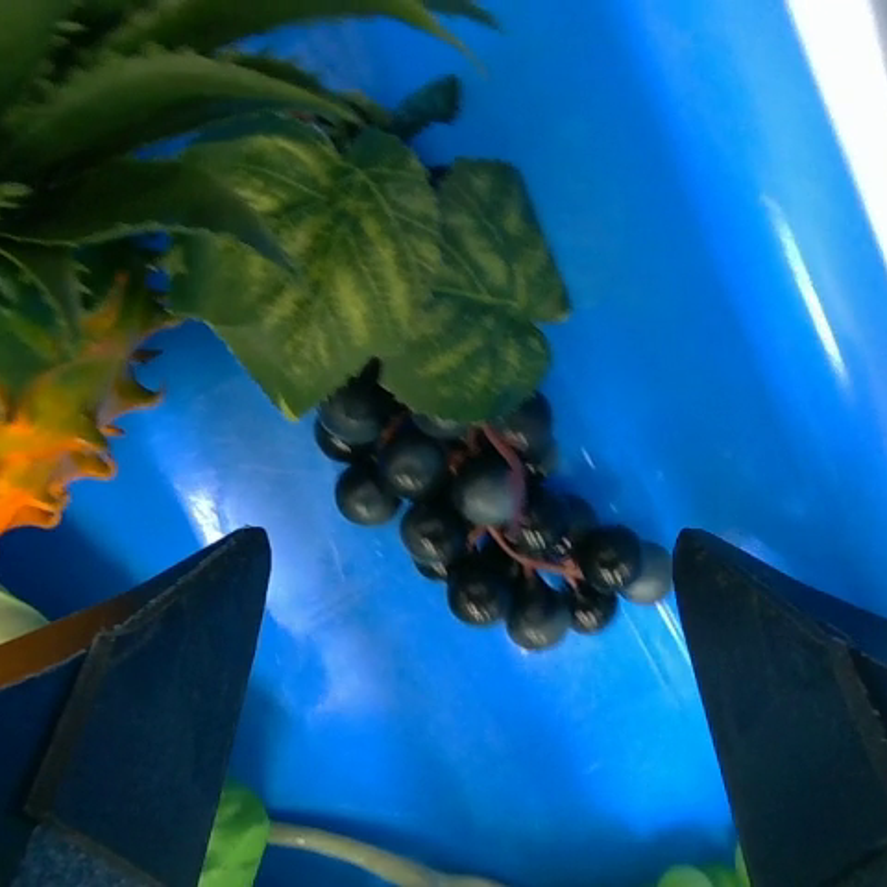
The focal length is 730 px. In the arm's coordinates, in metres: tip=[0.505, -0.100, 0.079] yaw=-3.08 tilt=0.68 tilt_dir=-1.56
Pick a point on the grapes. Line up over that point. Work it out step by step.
Grapes: at (470, 499)
Spot straight below the gripper: (464, 504)
Gap right in the picture: about 0.001 m
Gap up in the picture: about 0.001 m
Picture right, in the arm's axes = (cos(yaw), sin(yaw)) = (cos(-3.08), sin(-3.08)) = (-0.998, -0.062)
Picture up, in the arm's axes = (-sin(yaw), cos(yaw)) = (0.062, -0.998)
Move = gap right * picture right + gap up * picture up = 0.001 * (-0.998, -0.062) + 0.001 * (0.062, -0.998) = (-0.001, -0.001) m
Goal = tip + move = (0.505, -0.100) + (-0.001, -0.001) = (0.504, -0.101) m
Length of the move = sqrt((-0.001)^2 + (-0.001)^2) = 0.001 m
Already lined up (within 0.02 m)? 0.001 < 0.02, so yes
